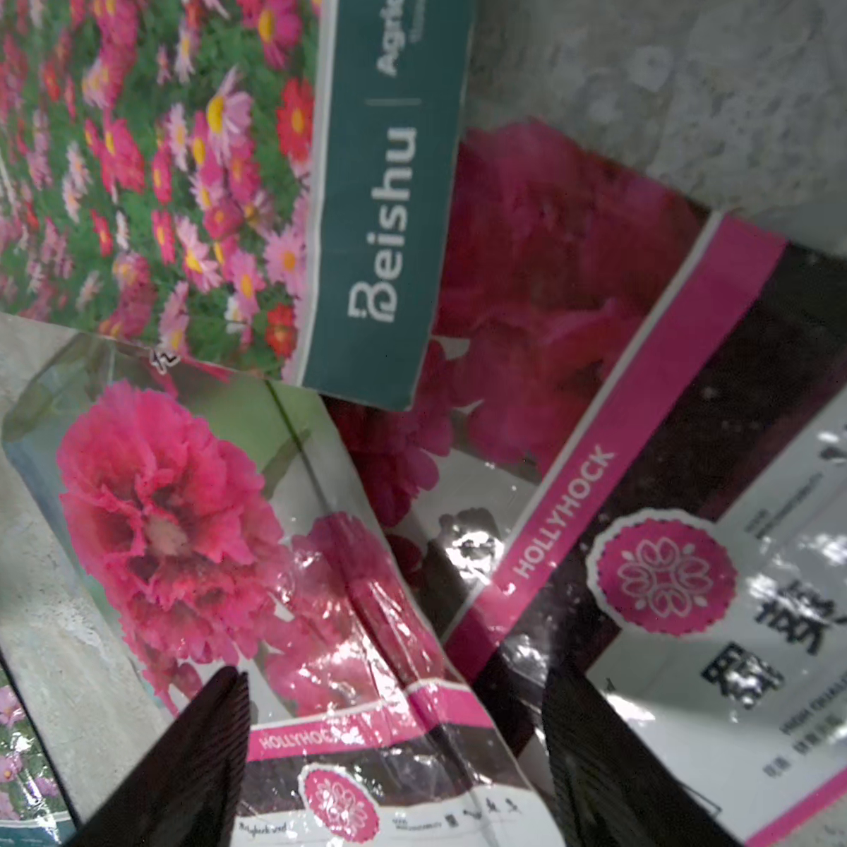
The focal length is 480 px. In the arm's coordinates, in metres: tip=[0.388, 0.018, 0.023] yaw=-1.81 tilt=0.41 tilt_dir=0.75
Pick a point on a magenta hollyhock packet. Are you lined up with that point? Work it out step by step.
Magenta hollyhock packet: pixel (186, 469)
Spot straight below the gripper: (406, 648)
Gap right in the image: about -0.055 m
Gap up in the image: about 0.033 m
Image right, in the arm's axes = (cos(yaw), sin(yaw)) = (cos(-1.81), sin(-1.81)) = (-0.237, -0.972)
Image up, in the arm's axes = (-sin(yaw), cos(yaw)) = (0.972, -0.237)
Move = gap right * image right + gap up * image up = -0.055 * (-0.237, -0.972) + 0.033 * (0.972, -0.237) = (0.045, 0.046) m
Target = tip + move = (0.388, 0.018) + (0.045, 0.046) = (0.433, 0.064) m
Distance to move = sqrt(0.045^2 + 0.046^2) = 0.064 m
Lined up (within 0.02 m)? 0.064 >= 0.02, so no
